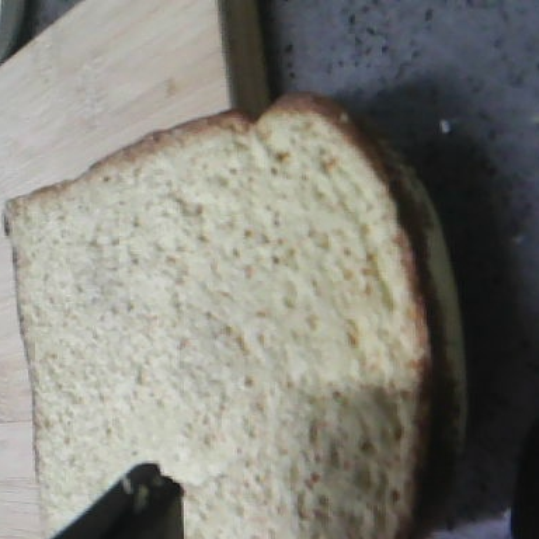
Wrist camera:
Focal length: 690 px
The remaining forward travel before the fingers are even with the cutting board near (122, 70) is 12.6 cm.
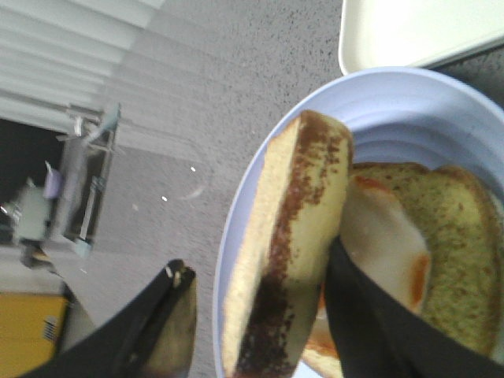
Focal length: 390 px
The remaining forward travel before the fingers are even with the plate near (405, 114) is 10.2 cm.
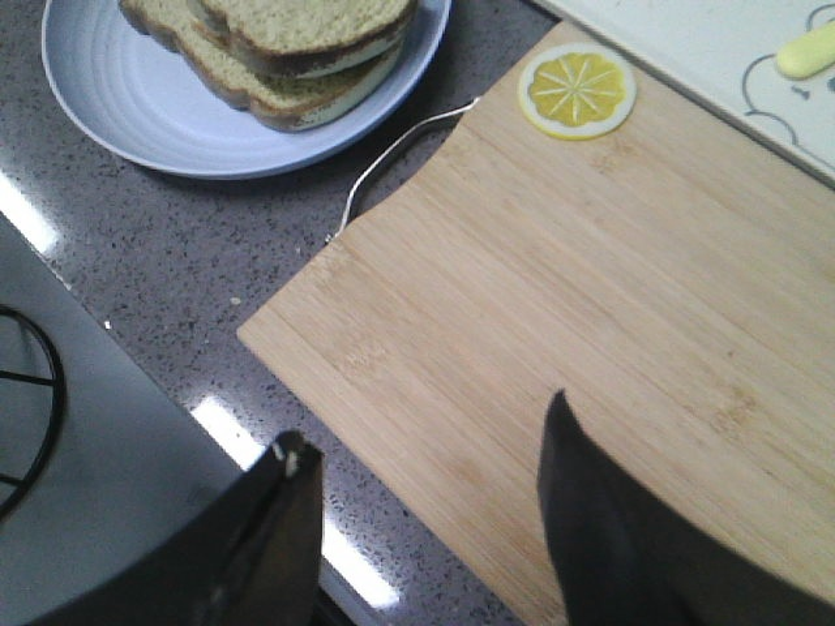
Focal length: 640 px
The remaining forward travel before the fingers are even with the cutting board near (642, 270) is 18.4 cm.
